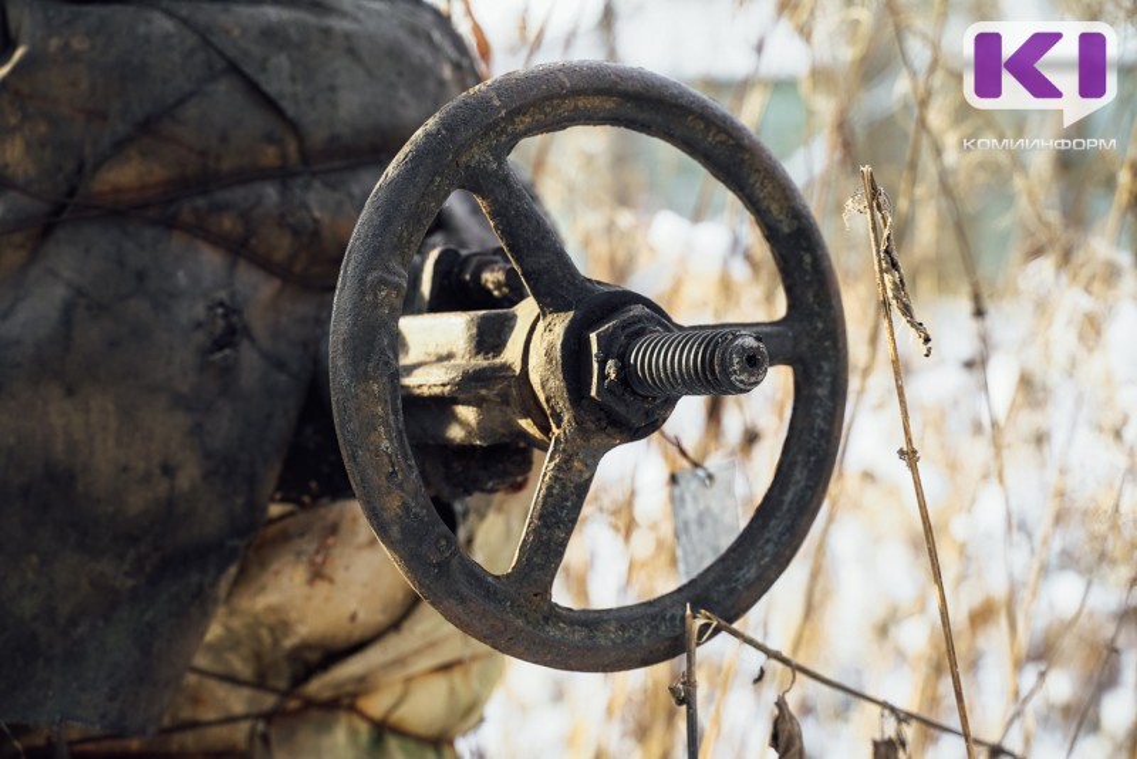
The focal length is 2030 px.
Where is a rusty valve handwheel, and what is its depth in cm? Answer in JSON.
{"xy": [582, 361], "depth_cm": 81.6}
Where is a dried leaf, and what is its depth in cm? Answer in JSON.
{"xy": [890, 262], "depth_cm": 78.7}
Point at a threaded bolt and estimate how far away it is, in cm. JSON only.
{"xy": [695, 363], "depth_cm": 76.6}
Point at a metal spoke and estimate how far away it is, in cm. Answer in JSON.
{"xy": [553, 513], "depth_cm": 82.3}
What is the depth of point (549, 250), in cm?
83.1
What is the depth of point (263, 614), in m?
1.040
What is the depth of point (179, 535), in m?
0.959
